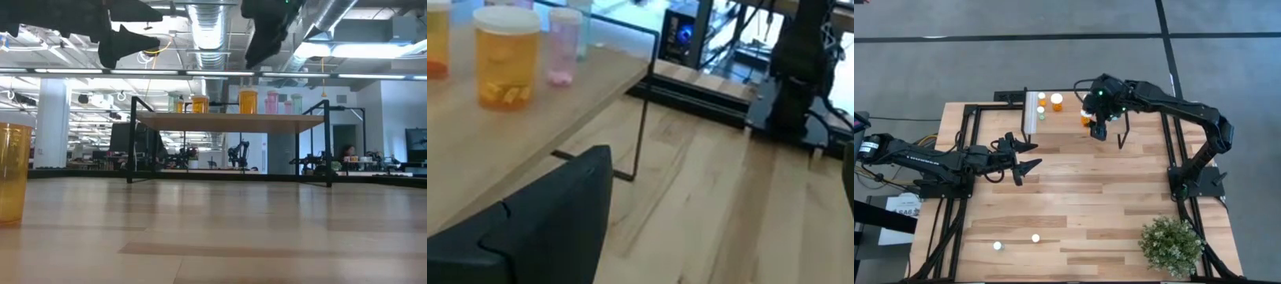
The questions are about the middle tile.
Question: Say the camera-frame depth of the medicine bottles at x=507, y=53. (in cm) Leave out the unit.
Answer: 30.0

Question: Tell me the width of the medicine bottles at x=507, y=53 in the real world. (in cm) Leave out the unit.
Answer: 4.2

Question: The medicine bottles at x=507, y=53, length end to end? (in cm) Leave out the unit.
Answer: 7.6

